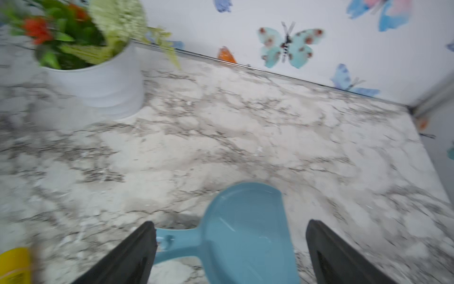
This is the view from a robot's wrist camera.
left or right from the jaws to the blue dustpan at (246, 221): right
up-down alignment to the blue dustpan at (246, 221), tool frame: down 0.122 meters
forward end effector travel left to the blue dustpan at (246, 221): 0.103 meters
